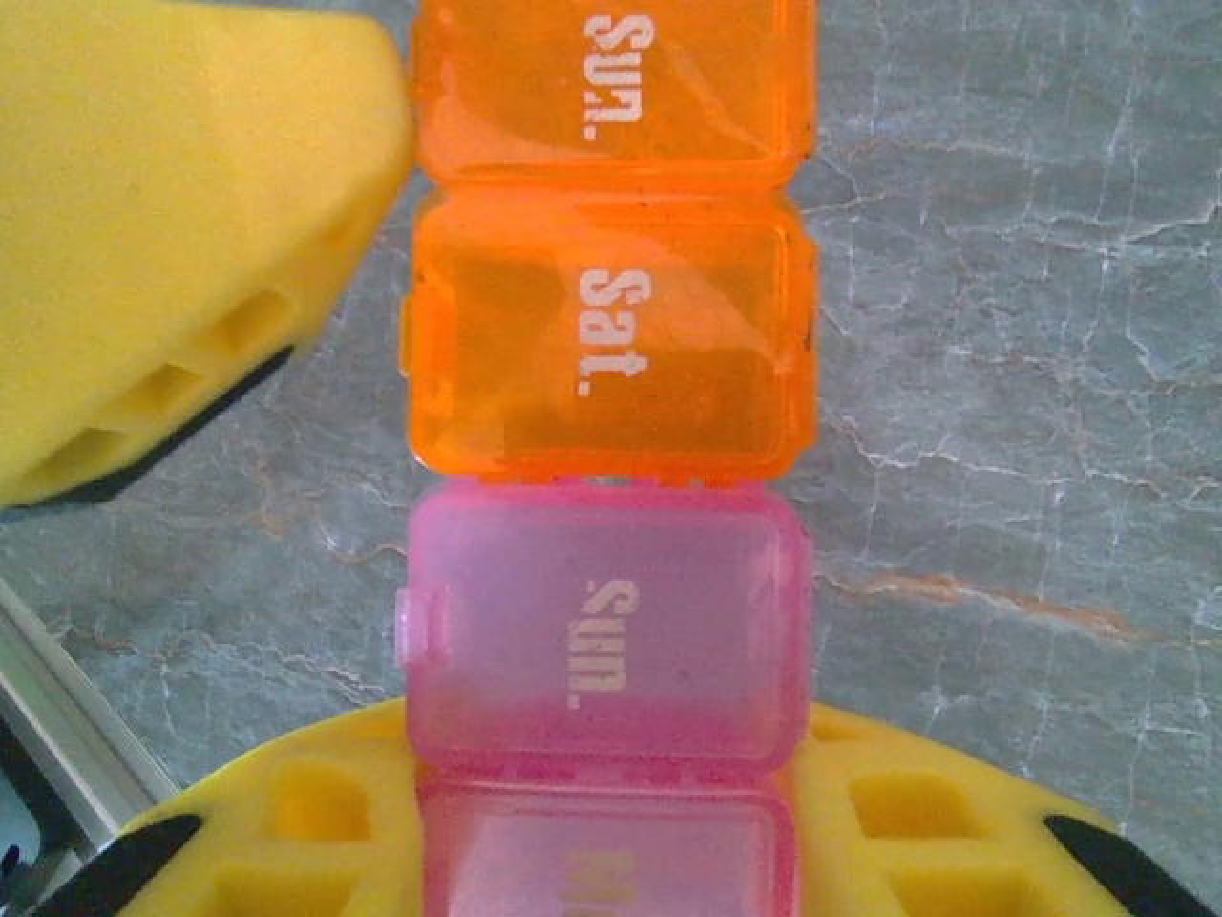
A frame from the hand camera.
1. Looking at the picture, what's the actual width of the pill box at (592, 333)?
2.7cm
